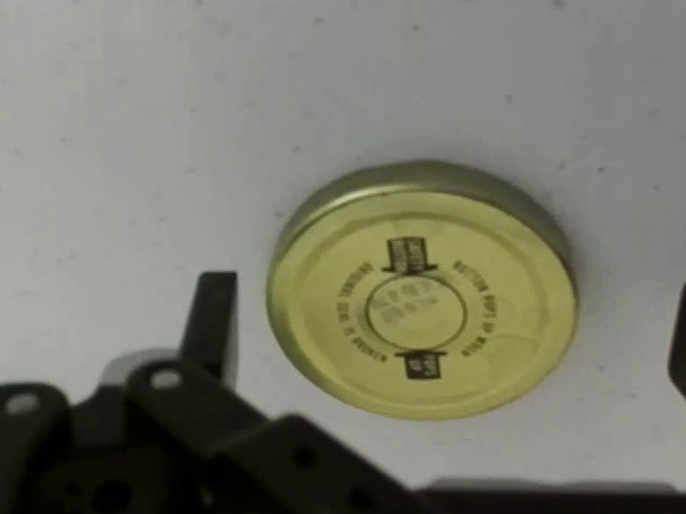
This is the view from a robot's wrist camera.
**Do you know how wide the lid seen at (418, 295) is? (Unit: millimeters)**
Something like 65 millimeters.

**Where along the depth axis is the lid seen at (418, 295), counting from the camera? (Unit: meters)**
I'd say 0.172 meters.

